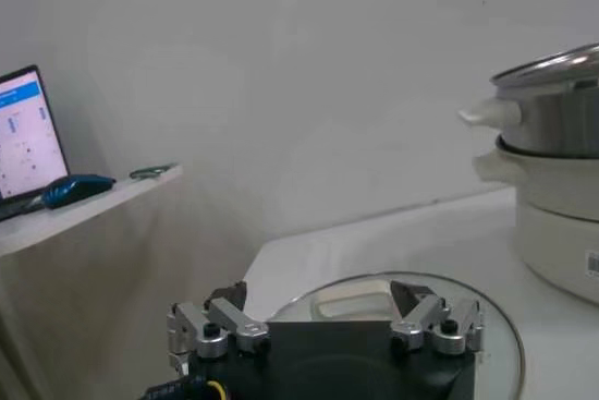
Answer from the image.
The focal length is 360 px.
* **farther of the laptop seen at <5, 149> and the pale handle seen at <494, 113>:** The laptop
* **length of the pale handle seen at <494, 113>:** 62 mm
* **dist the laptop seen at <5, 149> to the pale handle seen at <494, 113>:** 880 mm
